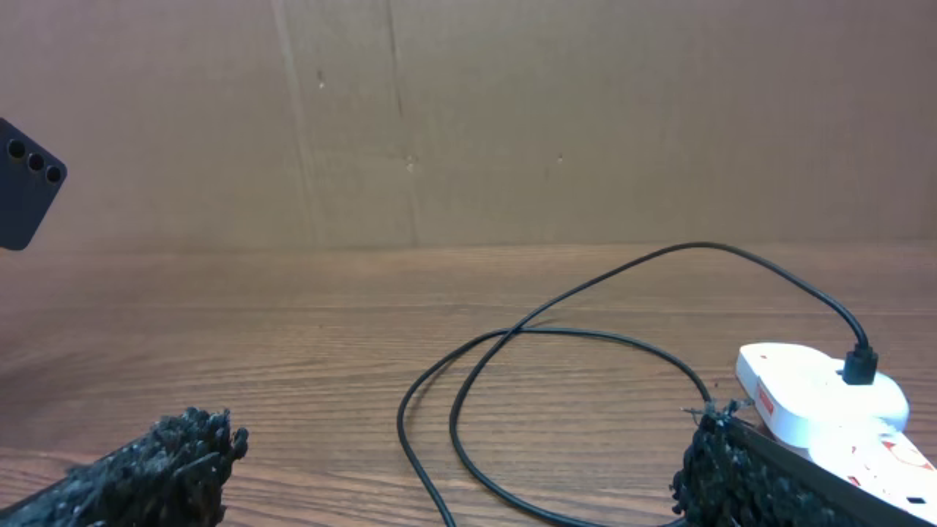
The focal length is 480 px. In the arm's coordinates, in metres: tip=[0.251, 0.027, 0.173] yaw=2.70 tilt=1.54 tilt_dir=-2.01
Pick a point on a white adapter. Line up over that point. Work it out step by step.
White adapter: pixel (835, 419)
Spot straight below the gripper: below the picture
Error right in the picture ≈ 0.197 m
Error up in the picture ≈ 0.130 m
Picture right, in the arm's axes = (cos(yaw), sin(yaw)) = (cos(2.70), sin(2.70)) = (-0.904, 0.427)
Picture up, in the arm's axes = (-sin(yaw), cos(yaw)) = (-0.427, -0.904)
Move = error right × picture right + error up × picture up = 0.197 × (-0.904, 0.427) + 0.130 × (-0.427, -0.904) = (-0.234, -0.033) m
New position = tip + move = (0.251, 0.027) + (-0.234, -0.033) = (0.017, -0.006) m
Distance to move = √((-0.234)² + (-0.033)²) = 0.236 m
Lined up to begin with (within 0.02 m)? 0.236 ≥ 0.02, so no
